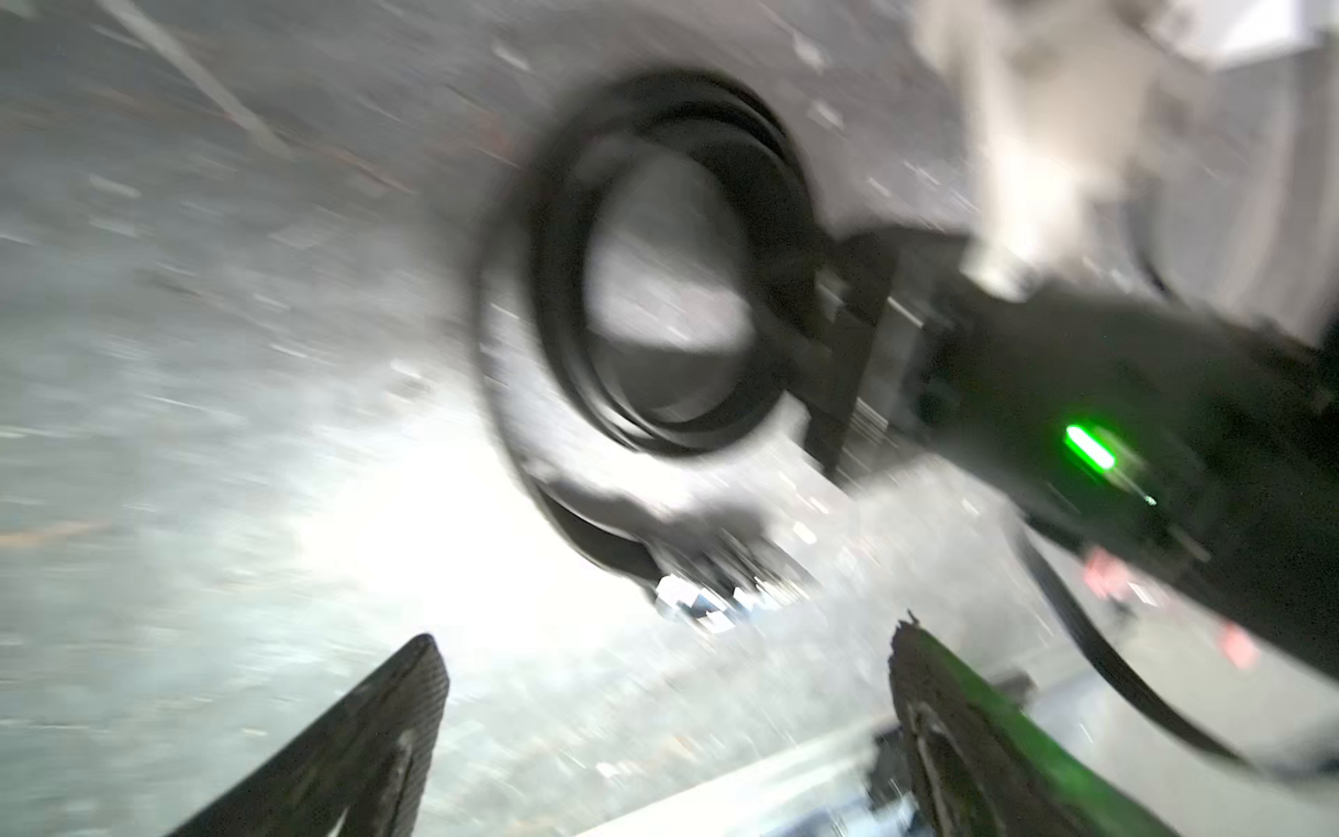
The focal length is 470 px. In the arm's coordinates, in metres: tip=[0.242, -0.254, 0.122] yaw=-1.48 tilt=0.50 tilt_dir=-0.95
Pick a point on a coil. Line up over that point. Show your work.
Coil: pixel (651, 268)
Spot straight below the gripper: (552, 475)
Gap right in the image ≈ 0.045 m
Gap up in the image ≈ 0.078 m
Image right, in the arm's axes = (cos(yaw), sin(yaw)) = (cos(-1.48), sin(-1.48)) = (0.091, -0.996)
Image up, in the arm's axes = (-sin(yaw), cos(yaw)) = (0.996, 0.091)
Move = gap right × image right + gap up × image up = 0.045 × (0.091, -0.996) + 0.078 × (0.996, 0.091) = (0.082, -0.038) m
New position = tip + move = (0.242, -0.254) + (0.082, -0.038) = (0.324, -0.292) m
Length of the move = √(0.082² + (-0.038)²) = 0.090 m
Already lined up (within 0.02 m)? 0.090 ≥ 0.02, so no
